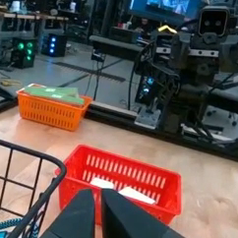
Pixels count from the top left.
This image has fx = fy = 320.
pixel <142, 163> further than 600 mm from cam nope
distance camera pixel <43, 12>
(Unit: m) Somewhere near 4.58 m.
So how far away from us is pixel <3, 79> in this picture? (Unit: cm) It's about 399 cm away.
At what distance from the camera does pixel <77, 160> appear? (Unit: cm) Its depth is about 46 cm.
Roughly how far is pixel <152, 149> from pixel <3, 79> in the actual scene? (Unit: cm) They're about 370 cm apart.
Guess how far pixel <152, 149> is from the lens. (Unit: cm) 69 cm from the camera.
